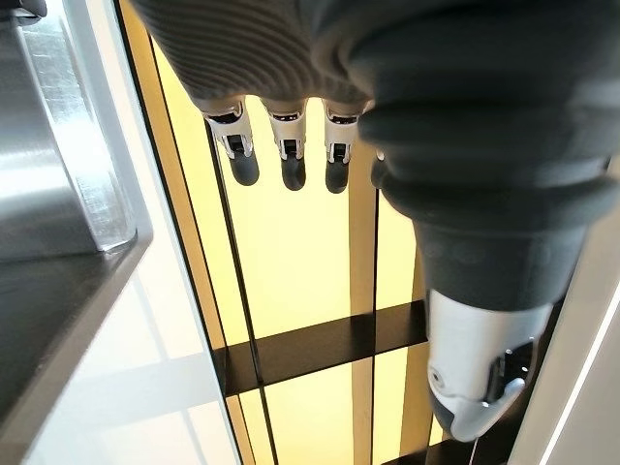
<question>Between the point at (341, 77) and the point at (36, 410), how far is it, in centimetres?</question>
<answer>~18.9 centimeters</answer>
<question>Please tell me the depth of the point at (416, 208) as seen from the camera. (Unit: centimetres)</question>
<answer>~6.1 centimeters</answer>
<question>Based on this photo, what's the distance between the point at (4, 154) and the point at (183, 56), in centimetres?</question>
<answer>~30.3 centimeters</answer>
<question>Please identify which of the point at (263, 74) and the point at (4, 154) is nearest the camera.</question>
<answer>the point at (263, 74)</answer>
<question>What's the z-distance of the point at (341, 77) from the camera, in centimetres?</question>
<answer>~6.3 centimeters</answer>
